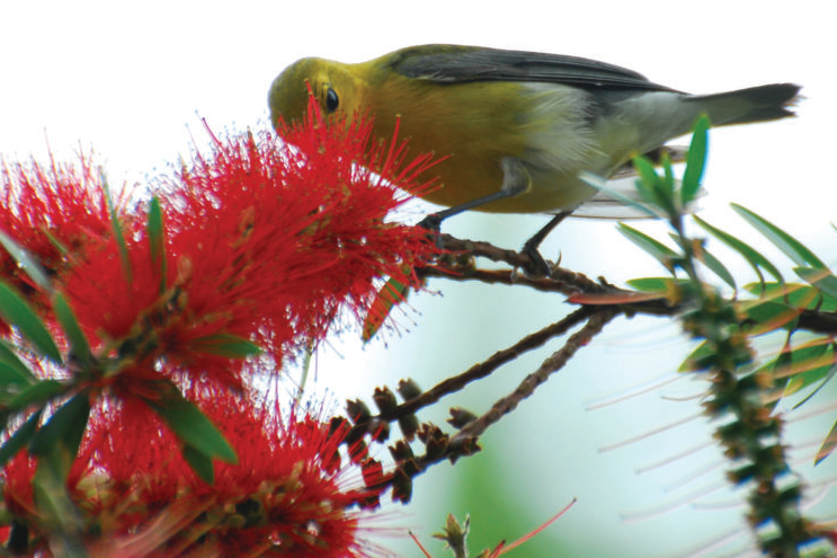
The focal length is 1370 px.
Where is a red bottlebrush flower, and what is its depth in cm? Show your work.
Position in the image: (256, 249)
Edge pixels: (80, 319), (423, 164)
Apparent size = √((423 − 80)² + (319 − 164)²) = 376 px
Actual size ≈ 9.3 cm
Distance from the camera = focal length × actual size ÷ apparent size = 1370 × 9.3 ÷ 376 = 33.9 cm
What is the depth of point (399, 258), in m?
0.37
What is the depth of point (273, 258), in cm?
32.4
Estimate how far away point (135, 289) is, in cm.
30.6
